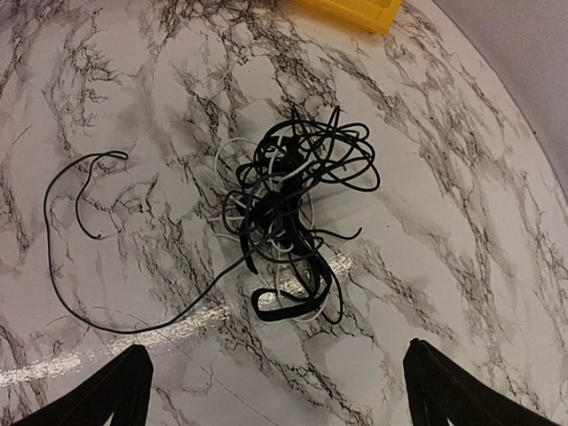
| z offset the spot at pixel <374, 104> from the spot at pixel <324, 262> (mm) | 77 |
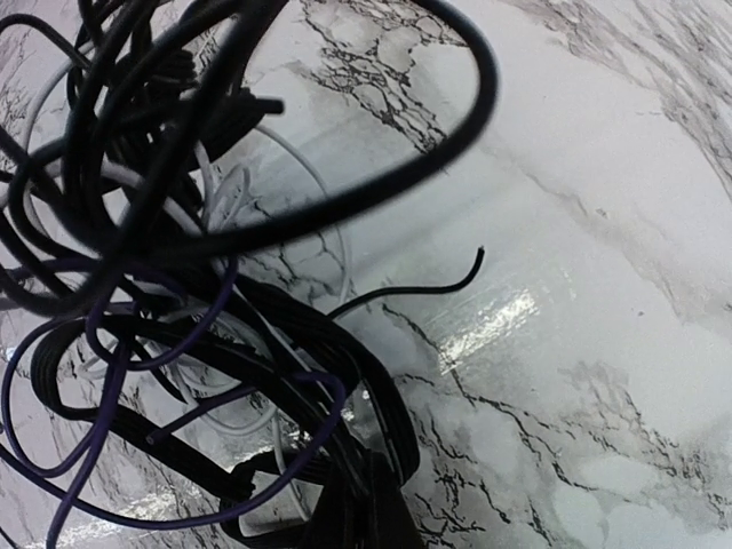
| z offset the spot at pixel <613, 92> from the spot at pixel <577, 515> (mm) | 31 |
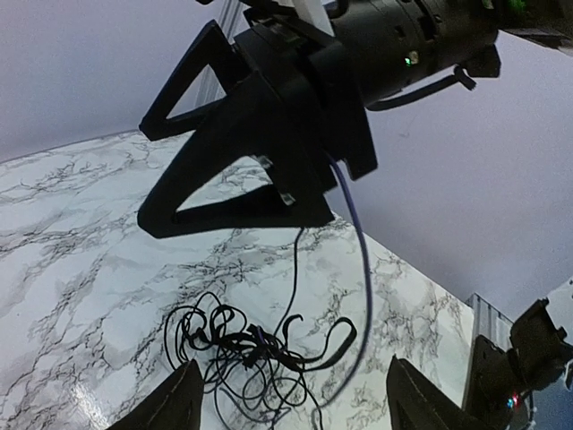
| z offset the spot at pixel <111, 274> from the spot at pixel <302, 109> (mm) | 189 |
